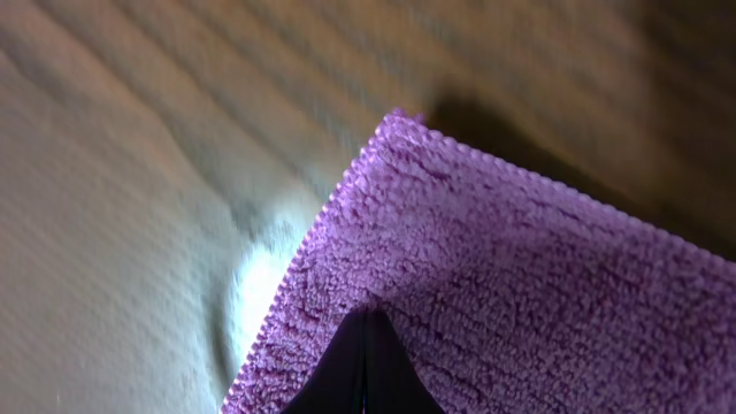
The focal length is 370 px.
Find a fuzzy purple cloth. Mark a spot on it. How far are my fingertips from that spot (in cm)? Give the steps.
Where the fingertips would meet: pixel (363, 342), depth ≈ 9.5 cm
Fuzzy purple cloth: pixel (560, 309), depth ≈ 8.9 cm
Ahead = object depth − fingertip depth = 8.9 − 9.5 = -0.6 cm
Right of the fingertips ≈ 4.7 cm
Down from the fingertips ≈ -1.0 cm
Straight-line distance = √(ahead² + right² + down²) = √((-0.6)² + 4.7² + (-1.0)²) = 4.8 cm
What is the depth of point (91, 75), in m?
0.11
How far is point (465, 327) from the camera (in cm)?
9.3
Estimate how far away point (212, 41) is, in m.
0.10
